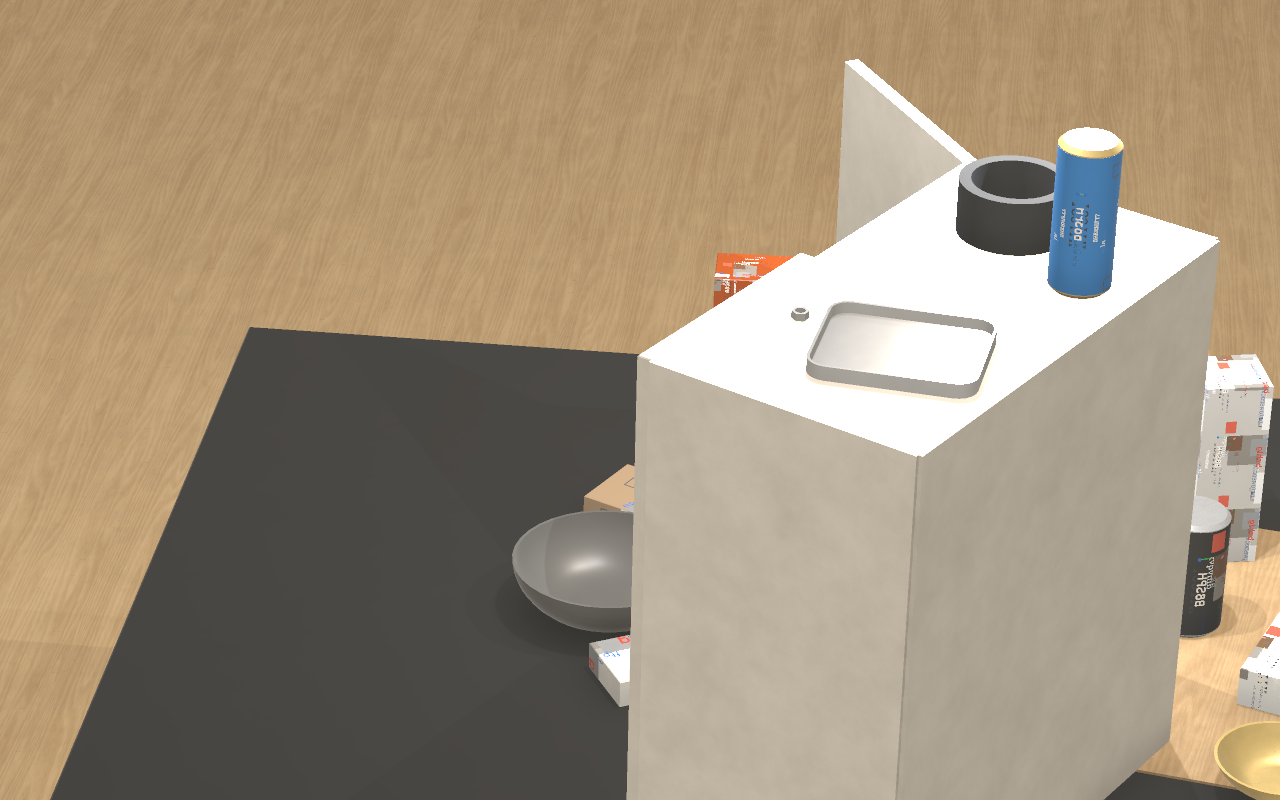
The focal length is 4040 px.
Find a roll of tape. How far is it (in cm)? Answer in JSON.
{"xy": [1006, 204], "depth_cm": 336.5}
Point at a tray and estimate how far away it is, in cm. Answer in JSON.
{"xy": [902, 349], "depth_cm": 322.6}
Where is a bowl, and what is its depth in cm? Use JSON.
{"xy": [580, 569], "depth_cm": 388.7}
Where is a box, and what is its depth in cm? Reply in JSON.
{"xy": [1235, 445], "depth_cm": 387.8}
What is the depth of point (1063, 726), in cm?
345.2
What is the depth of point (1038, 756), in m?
3.427
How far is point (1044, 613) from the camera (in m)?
3.350
